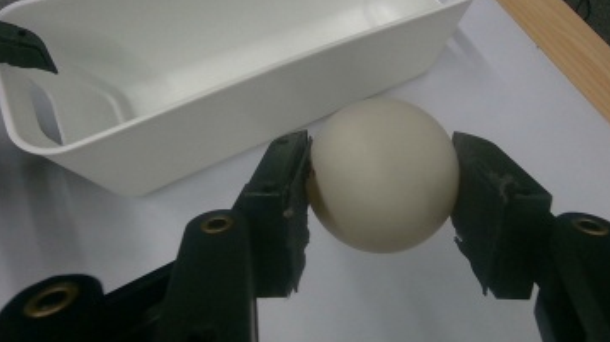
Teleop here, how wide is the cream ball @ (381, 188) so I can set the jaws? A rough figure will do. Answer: ~36 millimetres.
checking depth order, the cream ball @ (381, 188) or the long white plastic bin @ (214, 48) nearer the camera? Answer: The cream ball.
